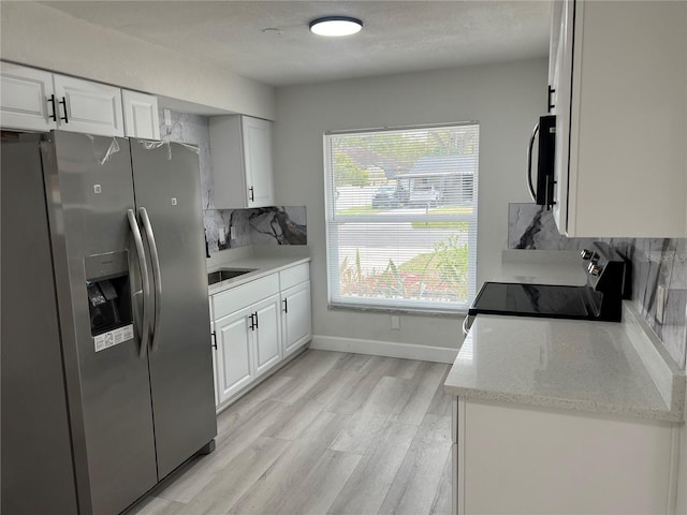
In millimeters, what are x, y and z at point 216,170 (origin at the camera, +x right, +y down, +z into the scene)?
(-1029, -708, 4000)

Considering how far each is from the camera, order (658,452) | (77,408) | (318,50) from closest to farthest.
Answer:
1. (658,452)
2. (77,408)
3. (318,50)

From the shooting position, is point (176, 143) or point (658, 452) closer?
point (658, 452)

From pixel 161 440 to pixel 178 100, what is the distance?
203cm

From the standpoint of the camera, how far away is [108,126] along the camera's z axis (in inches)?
102

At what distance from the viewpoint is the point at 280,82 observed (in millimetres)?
4043

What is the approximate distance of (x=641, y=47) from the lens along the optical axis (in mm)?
1209

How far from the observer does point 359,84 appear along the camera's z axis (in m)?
4.02

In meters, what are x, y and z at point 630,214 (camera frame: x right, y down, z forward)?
(0.74, -0.11, 1.28)

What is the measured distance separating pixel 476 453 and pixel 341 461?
1318 mm

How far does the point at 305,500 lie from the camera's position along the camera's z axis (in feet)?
7.69

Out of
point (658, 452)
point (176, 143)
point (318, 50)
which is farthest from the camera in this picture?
point (318, 50)

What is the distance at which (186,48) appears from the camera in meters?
2.98

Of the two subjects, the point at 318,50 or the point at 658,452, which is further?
the point at 318,50

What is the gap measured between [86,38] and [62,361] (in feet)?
5.20

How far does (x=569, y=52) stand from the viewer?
1270mm

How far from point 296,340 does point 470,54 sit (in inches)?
102

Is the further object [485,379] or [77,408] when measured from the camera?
[77,408]

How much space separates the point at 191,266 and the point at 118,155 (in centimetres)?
67

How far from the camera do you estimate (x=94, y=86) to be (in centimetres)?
251

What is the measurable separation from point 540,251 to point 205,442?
104 inches

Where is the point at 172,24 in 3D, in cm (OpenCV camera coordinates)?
(-88, -119, 253)

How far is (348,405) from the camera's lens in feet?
11.1
